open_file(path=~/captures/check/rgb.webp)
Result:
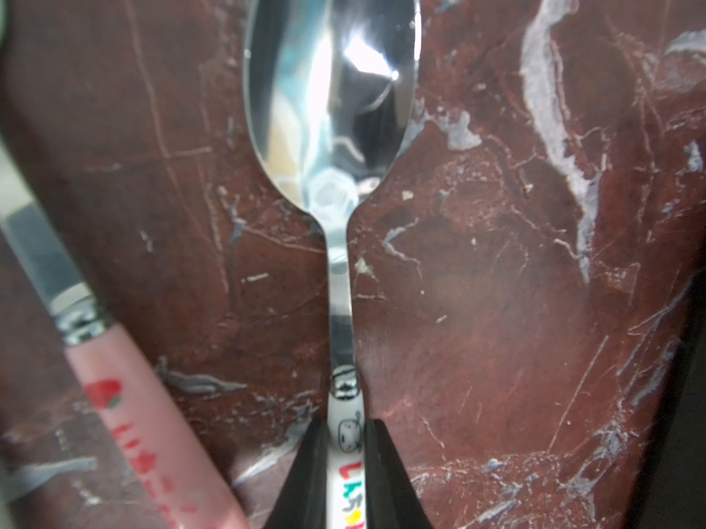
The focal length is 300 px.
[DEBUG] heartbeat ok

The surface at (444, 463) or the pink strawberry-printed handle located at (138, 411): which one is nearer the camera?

The pink strawberry-printed handle located at (138, 411)

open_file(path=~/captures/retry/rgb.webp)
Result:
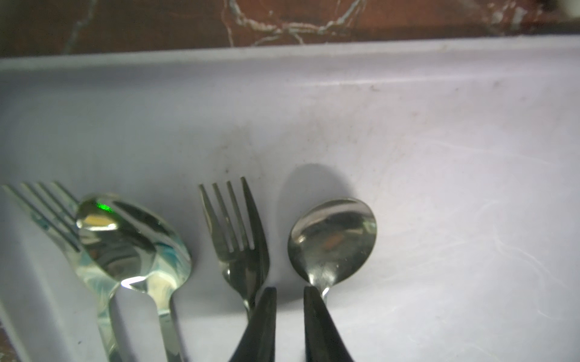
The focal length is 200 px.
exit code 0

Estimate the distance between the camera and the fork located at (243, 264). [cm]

Approximately 9.1 cm

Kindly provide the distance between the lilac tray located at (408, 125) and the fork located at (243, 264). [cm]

Approximately 9.0 cm

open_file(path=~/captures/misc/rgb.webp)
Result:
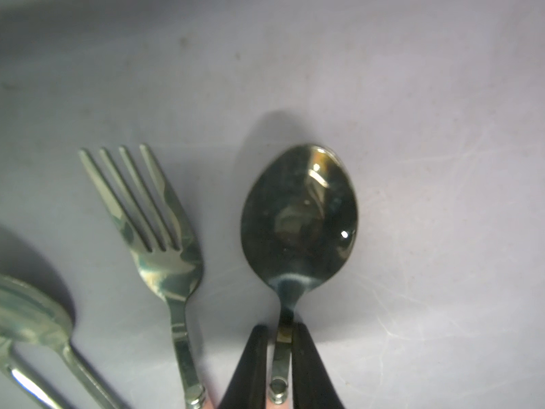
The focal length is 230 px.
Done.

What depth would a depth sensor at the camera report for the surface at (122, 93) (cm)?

Approximately 6.4 cm

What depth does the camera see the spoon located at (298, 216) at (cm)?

Approximately 7.4 cm

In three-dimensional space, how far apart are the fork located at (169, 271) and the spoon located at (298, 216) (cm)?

Approximately 5.1 cm

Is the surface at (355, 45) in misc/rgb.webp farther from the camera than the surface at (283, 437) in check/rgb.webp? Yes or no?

No

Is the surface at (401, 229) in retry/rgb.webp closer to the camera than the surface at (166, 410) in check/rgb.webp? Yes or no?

No

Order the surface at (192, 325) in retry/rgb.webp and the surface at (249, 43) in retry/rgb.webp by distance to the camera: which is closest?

The surface at (249, 43) in retry/rgb.webp

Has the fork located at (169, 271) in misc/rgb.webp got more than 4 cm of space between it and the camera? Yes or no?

Yes

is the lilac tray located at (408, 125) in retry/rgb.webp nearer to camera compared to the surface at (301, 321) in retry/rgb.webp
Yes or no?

Yes

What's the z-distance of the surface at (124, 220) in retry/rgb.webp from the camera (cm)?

Approximately 6.9 cm

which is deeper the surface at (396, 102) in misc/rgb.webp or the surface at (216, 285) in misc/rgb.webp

The surface at (216, 285) in misc/rgb.webp

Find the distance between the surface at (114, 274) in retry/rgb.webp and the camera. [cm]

Approximately 7.6 cm

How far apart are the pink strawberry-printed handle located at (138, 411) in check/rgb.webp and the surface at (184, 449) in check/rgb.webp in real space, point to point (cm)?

Approximately 1.6 cm

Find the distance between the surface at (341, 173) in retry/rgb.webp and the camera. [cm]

Approximately 8.6 cm

